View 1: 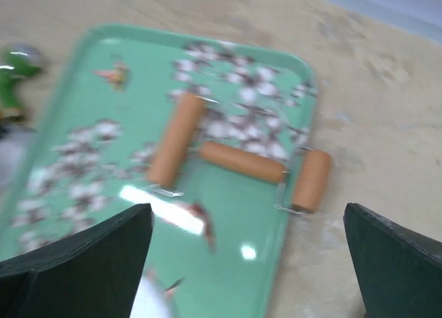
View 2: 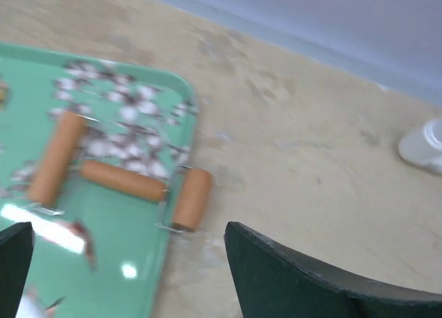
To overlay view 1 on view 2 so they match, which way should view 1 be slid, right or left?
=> left
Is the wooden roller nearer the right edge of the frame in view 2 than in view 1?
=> no
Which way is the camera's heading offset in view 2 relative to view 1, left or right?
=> right
